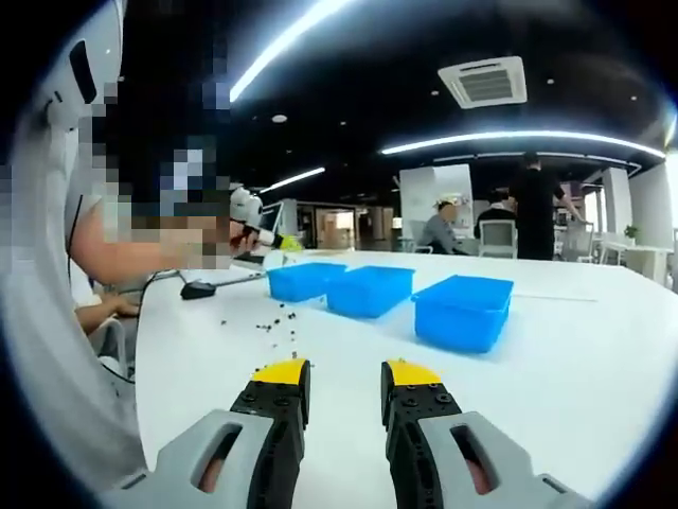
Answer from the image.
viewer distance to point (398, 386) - 8.1 centimetres.
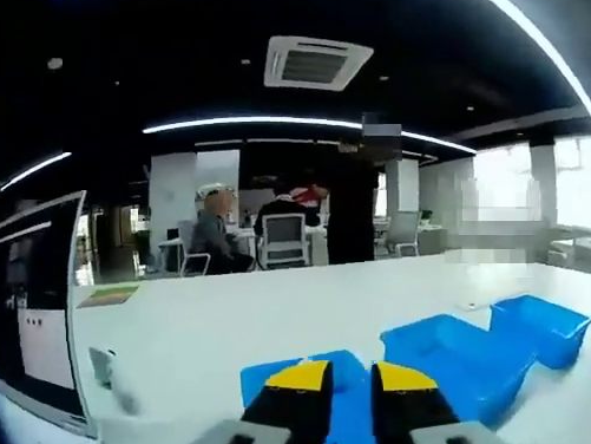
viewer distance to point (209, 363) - 31.2 centimetres.
